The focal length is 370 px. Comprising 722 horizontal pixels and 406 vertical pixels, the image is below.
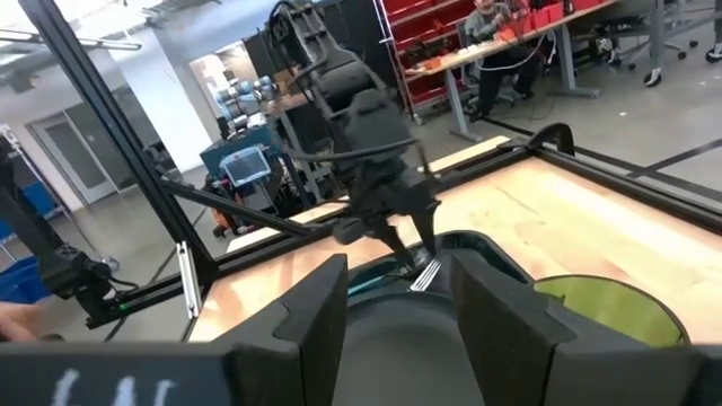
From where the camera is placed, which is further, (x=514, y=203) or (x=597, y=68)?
(x=597, y=68)

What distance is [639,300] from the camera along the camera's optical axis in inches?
7.25

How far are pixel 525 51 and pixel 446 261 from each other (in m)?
2.543

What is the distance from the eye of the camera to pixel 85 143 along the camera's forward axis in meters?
3.866

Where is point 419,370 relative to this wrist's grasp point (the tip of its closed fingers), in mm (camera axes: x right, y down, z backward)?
(46, 148, -252)

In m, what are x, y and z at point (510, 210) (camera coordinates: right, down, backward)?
(0.230, 0.011, -0.563)

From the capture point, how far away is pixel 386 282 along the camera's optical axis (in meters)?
0.509

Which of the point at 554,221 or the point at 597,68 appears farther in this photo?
the point at 597,68

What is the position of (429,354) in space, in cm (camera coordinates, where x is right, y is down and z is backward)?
(6.9, 15.6, -37.3)

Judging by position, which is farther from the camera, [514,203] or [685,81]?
[685,81]

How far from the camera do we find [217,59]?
3.659 metres

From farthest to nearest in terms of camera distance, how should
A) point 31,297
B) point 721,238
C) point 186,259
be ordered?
point 31,297 → point 186,259 → point 721,238

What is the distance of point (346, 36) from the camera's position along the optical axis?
3.070m

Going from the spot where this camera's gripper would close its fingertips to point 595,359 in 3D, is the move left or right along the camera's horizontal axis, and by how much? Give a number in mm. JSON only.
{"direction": "right", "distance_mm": 21}

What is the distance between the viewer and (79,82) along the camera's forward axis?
0.547 m

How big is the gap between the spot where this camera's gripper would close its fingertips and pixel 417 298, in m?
0.343

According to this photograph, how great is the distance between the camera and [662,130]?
1895 mm

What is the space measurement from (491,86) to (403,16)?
931 millimetres

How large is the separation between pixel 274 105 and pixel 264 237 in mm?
1597

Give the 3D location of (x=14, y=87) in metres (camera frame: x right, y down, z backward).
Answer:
(-3.386, -1.127, -3.521)

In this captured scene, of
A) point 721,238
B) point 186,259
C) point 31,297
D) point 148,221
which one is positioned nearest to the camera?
point 721,238

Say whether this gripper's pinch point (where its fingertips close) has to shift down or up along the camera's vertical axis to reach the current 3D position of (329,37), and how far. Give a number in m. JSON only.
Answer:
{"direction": "up", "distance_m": 0.244}

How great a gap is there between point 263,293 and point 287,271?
0.185ft

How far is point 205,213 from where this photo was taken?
322.6 centimetres

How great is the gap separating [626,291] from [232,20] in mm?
4136

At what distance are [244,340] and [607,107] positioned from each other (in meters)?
2.903

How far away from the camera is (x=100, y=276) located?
2.182ft
